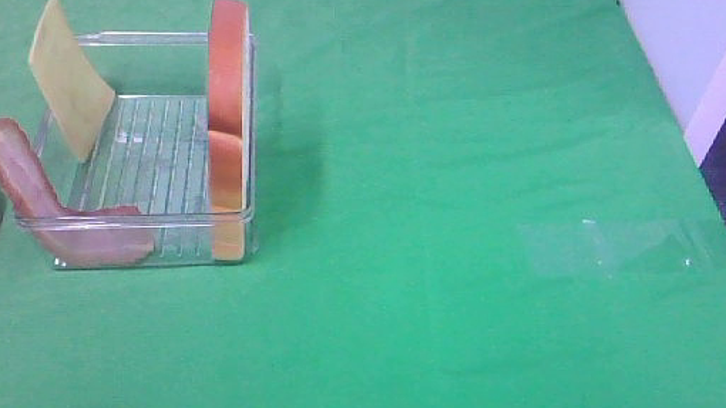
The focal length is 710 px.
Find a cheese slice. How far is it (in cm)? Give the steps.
Pixel: (67, 77)
Edge pixels: (40, 17), (99, 134)
Span in pixels = sqrt((99 - 40)**2 + (134 - 17)**2) = 131 px
True span ~ 8.8 cm
Distance from the camera = focal length * true span / span in pixels = 710 * 8.8 / 131 = 47.7 cm
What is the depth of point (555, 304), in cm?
44.1
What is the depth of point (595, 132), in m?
0.550
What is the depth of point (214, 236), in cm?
42.1
